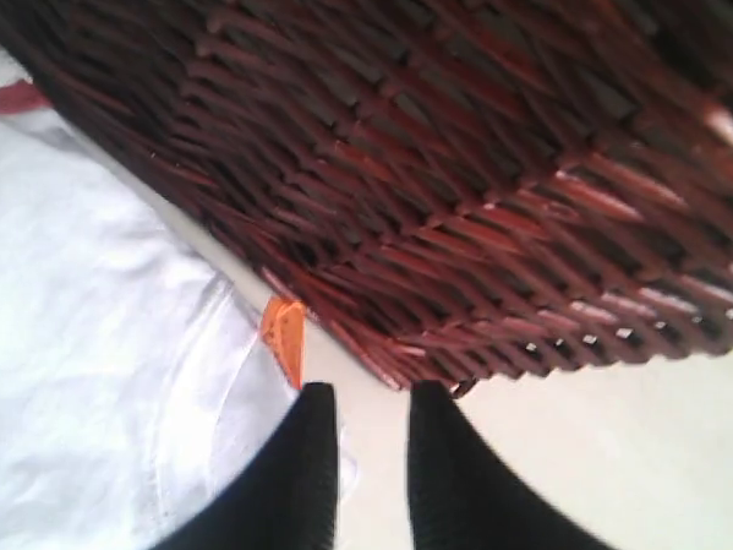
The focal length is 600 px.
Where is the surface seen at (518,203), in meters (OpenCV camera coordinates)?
(0.040, -0.019, 0.157)

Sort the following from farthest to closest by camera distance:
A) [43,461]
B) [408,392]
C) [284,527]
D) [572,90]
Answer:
[408,392], [43,461], [572,90], [284,527]

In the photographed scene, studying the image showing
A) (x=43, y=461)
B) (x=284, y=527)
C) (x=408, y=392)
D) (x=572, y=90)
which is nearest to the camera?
(x=284, y=527)

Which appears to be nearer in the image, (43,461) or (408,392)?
(43,461)

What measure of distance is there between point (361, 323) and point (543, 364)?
7.9cm

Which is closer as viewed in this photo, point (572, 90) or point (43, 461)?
point (572, 90)

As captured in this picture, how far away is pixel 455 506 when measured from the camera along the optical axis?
0.076 metres

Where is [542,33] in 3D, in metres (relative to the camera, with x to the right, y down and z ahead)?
(0.035, -0.048, 0.119)

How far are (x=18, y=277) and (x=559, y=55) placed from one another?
189mm

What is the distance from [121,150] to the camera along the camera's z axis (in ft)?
0.794

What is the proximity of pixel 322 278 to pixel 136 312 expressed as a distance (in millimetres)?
75

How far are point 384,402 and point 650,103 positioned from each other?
0.211 meters

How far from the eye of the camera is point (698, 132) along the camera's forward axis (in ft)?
0.383

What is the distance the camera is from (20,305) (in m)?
0.212

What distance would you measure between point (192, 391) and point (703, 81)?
0.693ft

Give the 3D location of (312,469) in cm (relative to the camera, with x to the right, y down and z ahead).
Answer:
(-0.7, 2.7, 8.5)

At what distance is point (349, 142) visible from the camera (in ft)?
0.576

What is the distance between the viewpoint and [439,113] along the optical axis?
0.488ft

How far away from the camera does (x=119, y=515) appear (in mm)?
229

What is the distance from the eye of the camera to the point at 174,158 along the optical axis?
235mm

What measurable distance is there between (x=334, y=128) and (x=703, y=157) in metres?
0.094

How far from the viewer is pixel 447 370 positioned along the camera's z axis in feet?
0.899

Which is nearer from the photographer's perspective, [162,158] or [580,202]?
[580,202]
